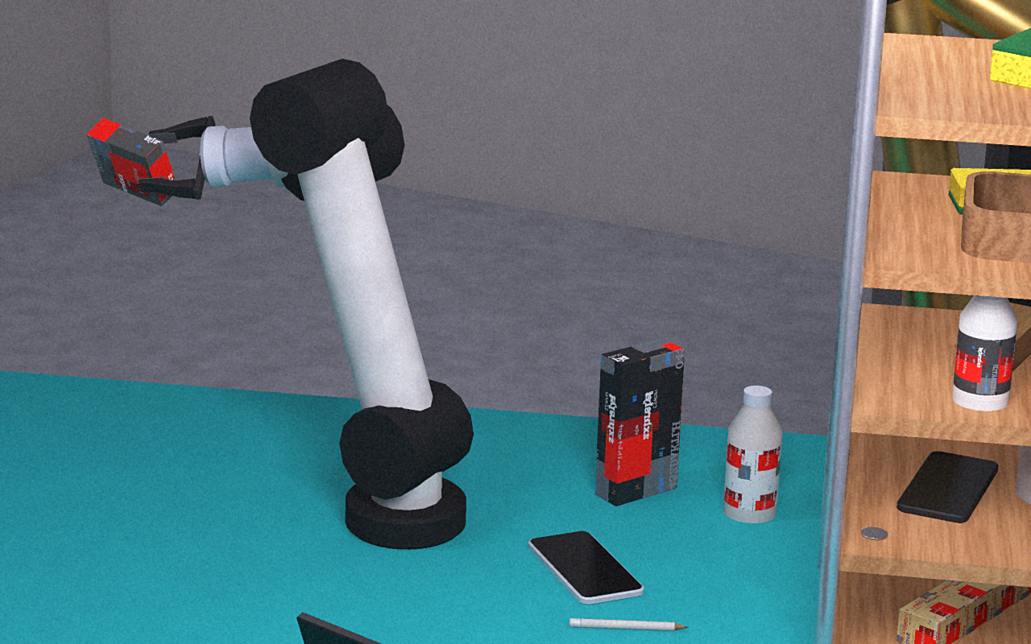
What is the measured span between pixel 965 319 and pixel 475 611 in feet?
1.940

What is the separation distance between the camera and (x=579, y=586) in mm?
2640

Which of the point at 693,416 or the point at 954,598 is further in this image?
the point at 693,416

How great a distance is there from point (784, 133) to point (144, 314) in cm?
140.3

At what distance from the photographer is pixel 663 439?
2.852 metres

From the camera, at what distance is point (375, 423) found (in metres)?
2.693

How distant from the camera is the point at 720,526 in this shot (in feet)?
9.188

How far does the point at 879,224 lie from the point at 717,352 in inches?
103.16

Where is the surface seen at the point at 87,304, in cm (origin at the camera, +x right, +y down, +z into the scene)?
(-84.9, -3.4, 515.9)

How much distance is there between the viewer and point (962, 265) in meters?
2.305

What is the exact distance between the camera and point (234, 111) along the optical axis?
6033mm

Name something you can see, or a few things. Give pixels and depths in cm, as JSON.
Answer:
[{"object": "pen", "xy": [625, 625], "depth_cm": 256.9}, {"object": "phone", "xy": [947, 487], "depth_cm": 251.4}]

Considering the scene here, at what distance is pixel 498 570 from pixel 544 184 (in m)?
3.127

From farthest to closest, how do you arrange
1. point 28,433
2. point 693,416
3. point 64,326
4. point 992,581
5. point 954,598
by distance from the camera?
point 64,326 > point 693,416 > point 28,433 > point 954,598 > point 992,581

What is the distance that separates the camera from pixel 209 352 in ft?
16.216

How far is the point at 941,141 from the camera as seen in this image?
104.46 inches

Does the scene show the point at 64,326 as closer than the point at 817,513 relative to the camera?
No

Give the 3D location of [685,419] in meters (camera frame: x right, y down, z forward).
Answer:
(0.307, 0.176, 4.708)
